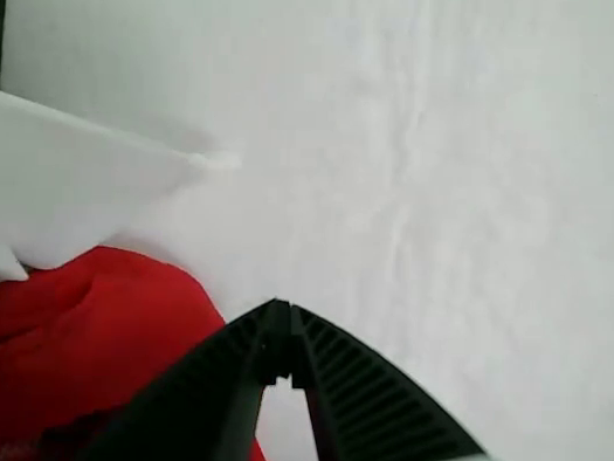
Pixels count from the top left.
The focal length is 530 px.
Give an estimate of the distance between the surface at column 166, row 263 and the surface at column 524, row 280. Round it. I get 5 inches.
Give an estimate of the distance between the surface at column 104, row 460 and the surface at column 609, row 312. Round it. I get 7 inches.
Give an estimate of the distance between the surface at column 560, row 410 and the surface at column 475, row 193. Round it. I get 4 inches.
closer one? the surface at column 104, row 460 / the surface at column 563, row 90 The surface at column 104, row 460, it seems.
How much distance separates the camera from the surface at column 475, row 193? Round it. Estimated at 7 inches.
